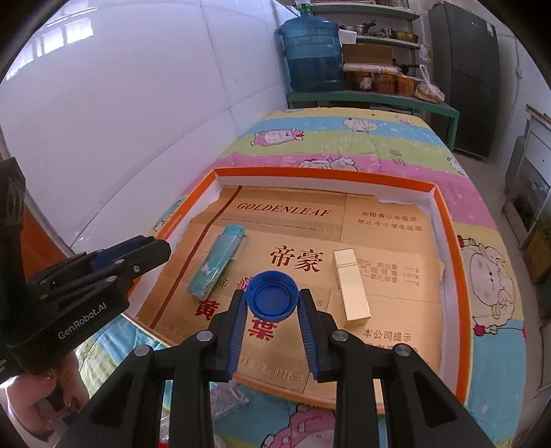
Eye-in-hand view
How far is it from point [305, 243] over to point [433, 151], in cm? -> 35.8
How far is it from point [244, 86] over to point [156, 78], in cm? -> 31.4
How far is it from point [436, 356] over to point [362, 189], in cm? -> 19.6
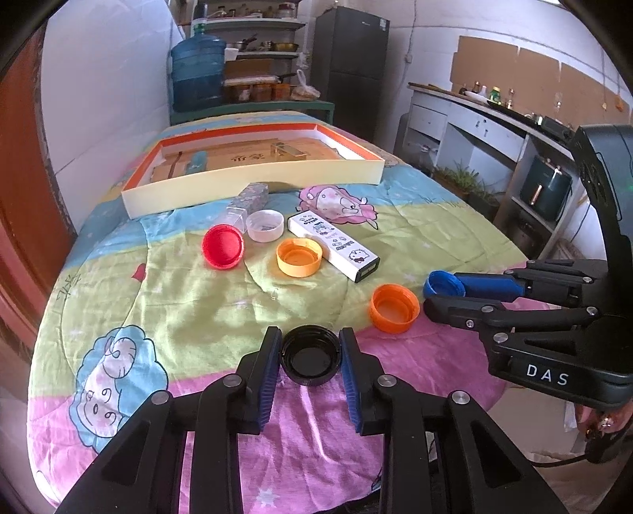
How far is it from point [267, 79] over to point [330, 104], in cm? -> 34.5
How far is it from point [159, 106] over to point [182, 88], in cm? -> 30.9
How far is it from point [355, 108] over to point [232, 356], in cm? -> 242.9
